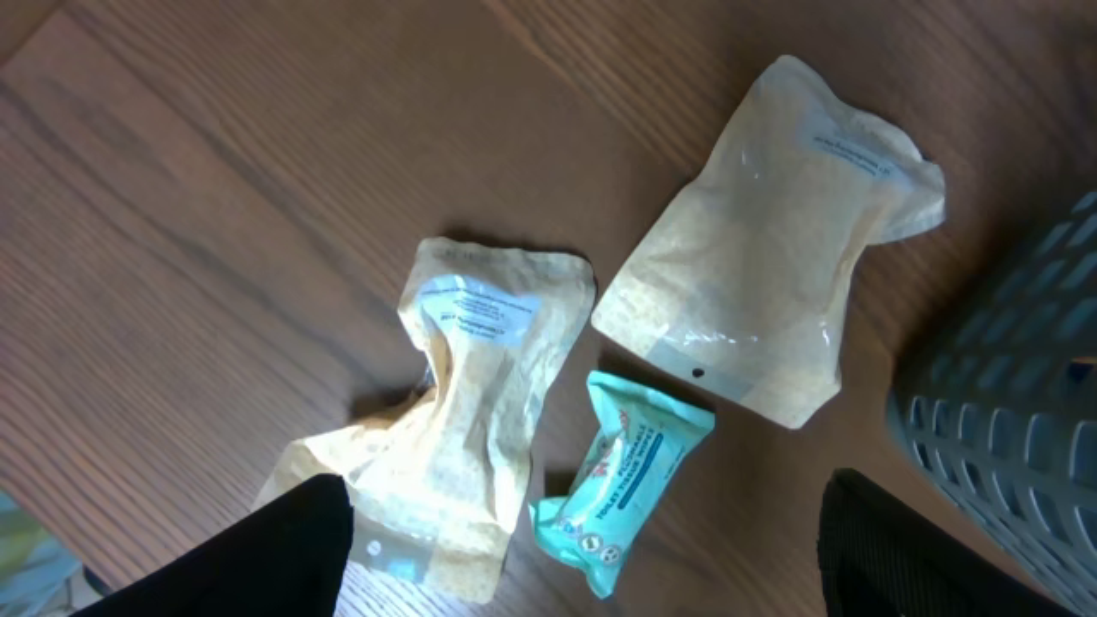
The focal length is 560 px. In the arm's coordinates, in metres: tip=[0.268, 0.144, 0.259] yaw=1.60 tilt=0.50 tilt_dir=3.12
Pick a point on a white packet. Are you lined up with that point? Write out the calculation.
White packet: at (816, 185)
Where the gripper would land: (537, 381)
Offset right in the picture ≈ 0.163 m
Offset up in the picture ≈ 0.118 m
Picture right, in the arm's axes = (cos(yaw), sin(yaw)) = (cos(1.60), sin(1.60)) = (-0.029, 1.000)
Picture up, in the arm's axes = (-sin(yaw), cos(yaw)) = (-1.000, -0.029)
Move = offset right · picture right + offset up · picture up = 0.163 · (-0.029, 1.000) + 0.118 · (-1.000, -0.029) = (-0.123, 0.160) m
Goal = tip + move = (0.268, 0.144) + (-0.123, 0.160) = (0.145, 0.304) m
Distance to move = √((-0.123)² + 0.160²) = 0.202 m
Lined up (within 0.02 m)? 0.202 ≥ 0.02, so no
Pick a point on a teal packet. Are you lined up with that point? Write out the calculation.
Teal packet: at (588, 523)
Where the gripper would land: (537, 381)
Offset right in the picture ≈ 0.031 m
Offset up in the picture ≈ -0.080 m
Picture right, in the arm's axes = (cos(yaw), sin(yaw)) = (cos(1.60), sin(1.60)) = (-0.029, 1.000)
Picture up, in the arm's axes = (-sin(yaw), cos(yaw)) = (-1.000, -0.029)
Move = offset right · picture right + offset up · picture up = 0.031 · (-0.029, 1.000) + (-0.080) · (-1.000, -0.029) = (0.079, 0.033) m
Goal = tip + move = (0.268, 0.144) + (0.079, 0.033) = (0.347, 0.177) m
Distance to move = √(0.079² + 0.033²) = 0.086 m
Lined up (within 0.02 m)? 0.086 ≥ 0.02, so no
